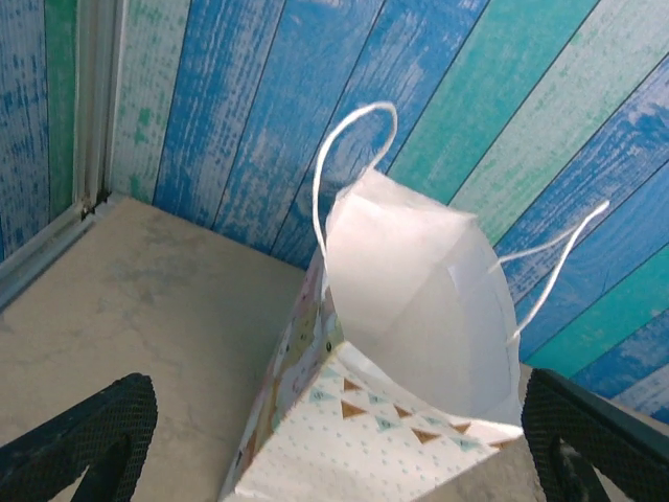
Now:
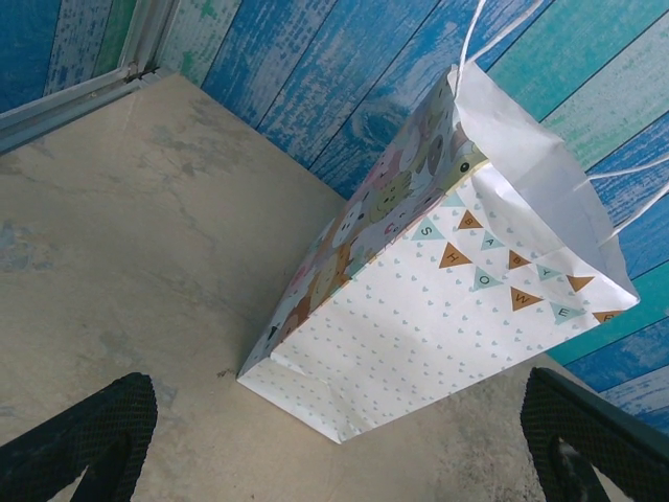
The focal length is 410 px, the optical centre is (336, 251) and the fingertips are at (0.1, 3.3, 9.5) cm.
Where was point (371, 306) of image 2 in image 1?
[300, 451]
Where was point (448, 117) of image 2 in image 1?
[320, 279]
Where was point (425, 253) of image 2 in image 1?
[326, 410]
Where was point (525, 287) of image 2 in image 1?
[422, 427]
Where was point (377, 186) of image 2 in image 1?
[301, 311]
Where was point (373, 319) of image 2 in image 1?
[306, 459]
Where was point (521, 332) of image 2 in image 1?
[436, 458]
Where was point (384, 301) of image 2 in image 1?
[308, 447]
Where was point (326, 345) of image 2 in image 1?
[279, 478]
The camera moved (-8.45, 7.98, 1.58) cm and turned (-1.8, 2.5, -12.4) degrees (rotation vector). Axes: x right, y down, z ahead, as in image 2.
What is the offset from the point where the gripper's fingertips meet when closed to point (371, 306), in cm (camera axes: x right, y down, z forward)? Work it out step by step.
Same point in image 1: (300, 451)
Lens distortion: small
Corrected for the turn = (300, 451) rotated by (1.8, -2.5, 12.4) degrees = (242, 423)
Disparity in x = 242 − 371 = -129 px
Pixels from centre = 242 − 336 = -94 px
Depth = (focal length × move right − pixels from centre × move ahead) / disparity = (410 × (-8.45) − (-94) × 1.58) / (-129) = (-3464.5 − (-148.52)) / (-129) = -3315.98 / (-129) = 25.7 cm
Right of the camera = (x − centre x) × depth / focal length = (371 − 336) × 25.7 / 410 = 2.2 cm
Down from the camera = (y − centre y) × depth / focal length = (306 − 251) × 25.7 / 410 = 3.4 cm
From the fingertips = (right, down, depth) − fingertips = (2.2, 3.4, 25.7) − (0.1, 3.3, 9.5) = (2.1, 0.1, 16.2) cm
Would the fingertips close on that exact spot? no
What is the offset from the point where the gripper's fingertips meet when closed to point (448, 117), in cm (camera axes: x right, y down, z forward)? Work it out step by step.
Same point in image 1: (320, 279)
Lens distortion: small
Corrected for the turn = (320, 279) rotated by (1.8, -2.5, 12.4) degrees = (298, 260)
Disparity in x = 298 − 448 = -150 px
Pixels from centre = 298 − 336 = -38 px
Depth = (focal length × move right − pixels from centre × move ahead) / disparity = (410 × (-8.45) − (-38) × 1.58) / (-150) = (-3464.5 − (-60.04)) / (-150) = -3404.46 / (-150) = 22.7 cm
Right of the camera = (x − centre x) × depth / focal length = (448 − 336) × 22.7 / 410 = 6.2 cm
Down from the camera = (y − centre y) × depth / focal length = (117 − 251) × 22.7 / 410 = -7.4 cm
From the fingertips = (right, down, depth) − fingertips = (6.2, -7.4, 22.7) − (0.1, 3.3, 9.5) = (6.1, -10.7, 13.2) cm
Would the fingertips close on that exact spot? no
